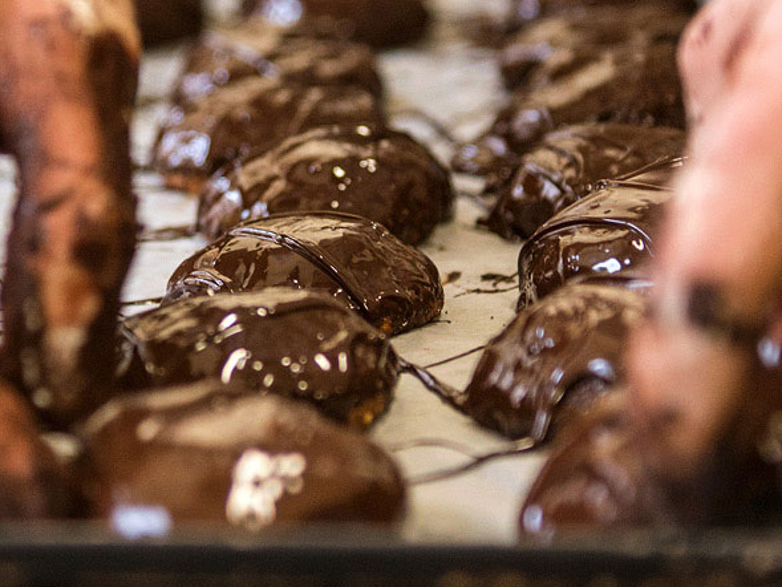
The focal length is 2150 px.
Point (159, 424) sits 16.3 in from the camera.
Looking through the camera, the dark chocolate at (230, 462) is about 15.9 in away.
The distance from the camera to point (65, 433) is 16.6 in.
